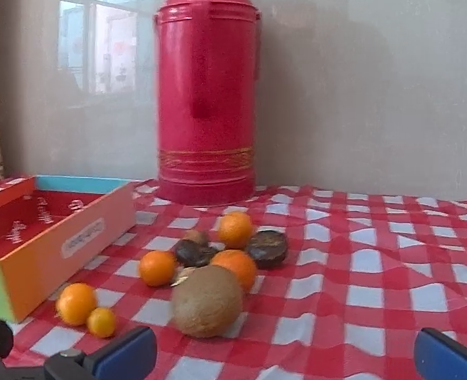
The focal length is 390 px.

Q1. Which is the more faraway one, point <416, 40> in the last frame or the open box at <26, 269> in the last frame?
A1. Point <416, 40> in the last frame

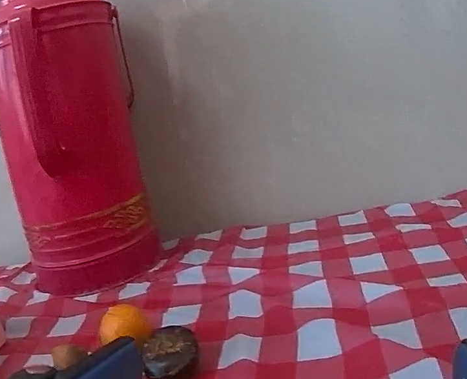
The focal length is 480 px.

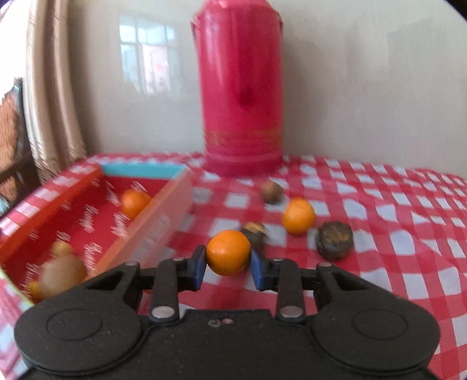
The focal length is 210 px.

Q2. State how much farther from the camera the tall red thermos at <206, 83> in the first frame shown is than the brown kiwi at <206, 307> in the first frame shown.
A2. About 0.243 m

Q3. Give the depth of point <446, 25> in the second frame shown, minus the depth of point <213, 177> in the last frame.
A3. 0.144 m

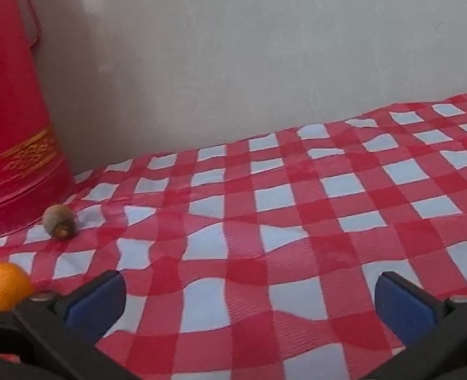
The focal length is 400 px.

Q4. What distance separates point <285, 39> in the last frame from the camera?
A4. About 0.434 m

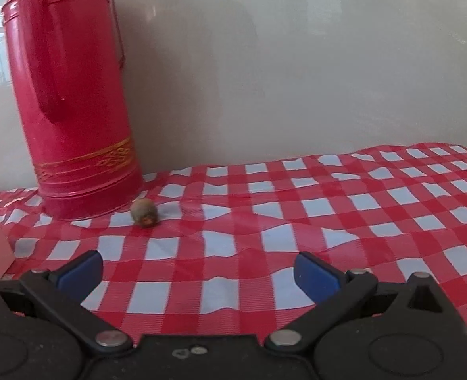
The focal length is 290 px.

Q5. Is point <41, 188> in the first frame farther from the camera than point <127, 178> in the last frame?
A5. Yes

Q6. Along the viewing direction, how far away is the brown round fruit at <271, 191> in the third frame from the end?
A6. About 0.286 m

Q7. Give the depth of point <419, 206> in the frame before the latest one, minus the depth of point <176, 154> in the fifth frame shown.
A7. -0.192 m

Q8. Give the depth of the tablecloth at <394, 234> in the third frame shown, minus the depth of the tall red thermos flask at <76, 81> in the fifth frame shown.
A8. -0.062 m

